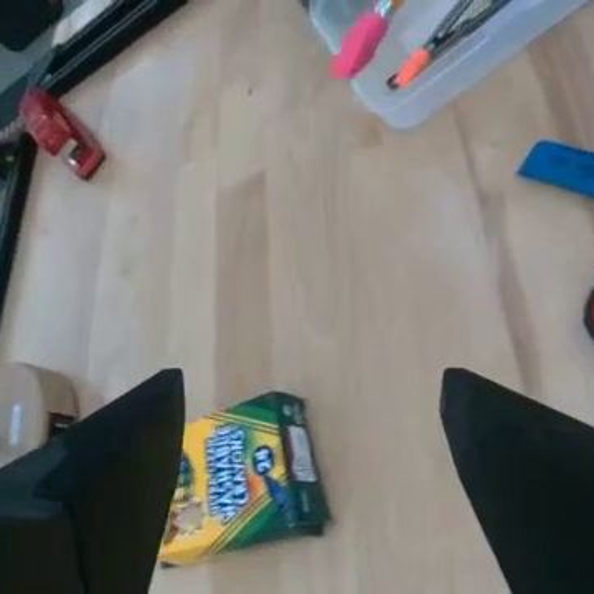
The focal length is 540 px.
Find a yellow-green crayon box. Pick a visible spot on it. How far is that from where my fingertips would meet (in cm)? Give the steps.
Where the fingertips would meet: pixel (316, 395), depth ≈ 11.0 cm
Yellow-green crayon box: pixel (236, 479), depth ≈ 28.9 cm
Forward = object depth − fingertip depth = 28.9 − 11.0 = 17.9 cm
Right of the fingertips ≈ -2.6 cm
Down from the fingertips ≈ 7.7 cm
Total distance = √(forward² + right² + down²) = √(17.9² + (-2.6)² + 7.7²) = 19.7 cm
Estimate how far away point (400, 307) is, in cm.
29.7
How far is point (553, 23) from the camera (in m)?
0.30
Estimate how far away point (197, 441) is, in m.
0.32
